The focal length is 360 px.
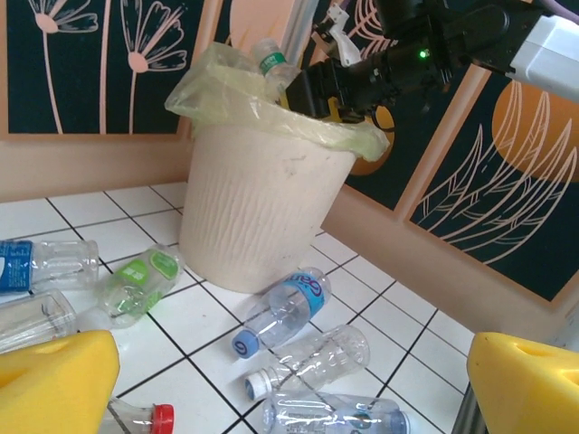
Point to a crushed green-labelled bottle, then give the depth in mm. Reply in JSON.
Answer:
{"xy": [136, 280], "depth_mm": 443}

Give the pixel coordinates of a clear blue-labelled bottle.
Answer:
[285,311]

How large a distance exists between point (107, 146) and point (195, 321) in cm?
38.7

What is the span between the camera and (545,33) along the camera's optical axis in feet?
1.080

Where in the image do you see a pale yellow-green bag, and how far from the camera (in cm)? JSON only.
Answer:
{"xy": [246, 110], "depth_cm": 43.9}

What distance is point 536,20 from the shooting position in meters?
0.330

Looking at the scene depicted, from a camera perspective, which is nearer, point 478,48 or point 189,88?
point 478,48

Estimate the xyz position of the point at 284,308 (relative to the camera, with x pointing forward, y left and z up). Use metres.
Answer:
(0.492, 0.004, -0.123)

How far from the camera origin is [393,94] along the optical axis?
1.376ft

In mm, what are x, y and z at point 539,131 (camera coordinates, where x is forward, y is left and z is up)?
(645, -459, 159)

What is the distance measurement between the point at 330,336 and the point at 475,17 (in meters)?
0.405

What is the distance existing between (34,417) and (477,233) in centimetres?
80.2

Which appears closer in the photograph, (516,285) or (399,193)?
(516,285)

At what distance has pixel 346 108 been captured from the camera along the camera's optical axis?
437mm

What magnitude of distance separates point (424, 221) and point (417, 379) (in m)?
0.363

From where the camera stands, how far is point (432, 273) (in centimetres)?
80.3

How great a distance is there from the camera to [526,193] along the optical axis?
2.210 ft

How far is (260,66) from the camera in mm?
518

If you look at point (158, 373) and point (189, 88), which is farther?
point (189, 88)

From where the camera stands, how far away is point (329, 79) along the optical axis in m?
0.426
